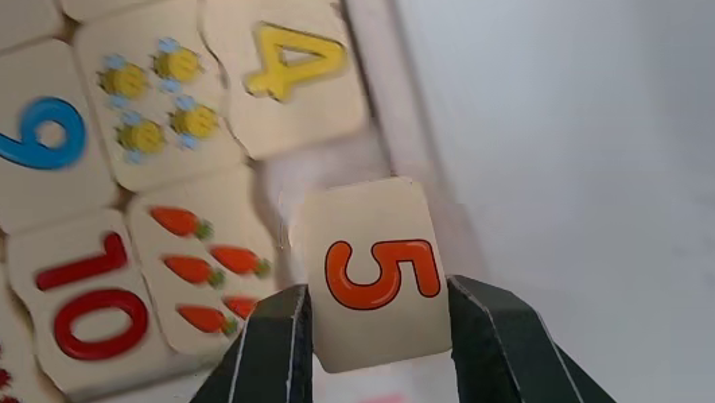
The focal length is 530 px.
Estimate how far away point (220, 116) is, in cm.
10.8
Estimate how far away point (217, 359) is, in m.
0.12
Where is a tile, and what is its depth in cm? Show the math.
Position in the image: (22, 112)
Endpoints: (3, 55), (56, 220)
Apparent size = sqrt((56 - 3)^2 + (220 - 55)^2) = 173 px
Real size ≈ 3.5 cm
Depth = focal length * real size / apparent size = 530 * 3.5 / 173 = 10.7 cm
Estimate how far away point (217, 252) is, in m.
0.11
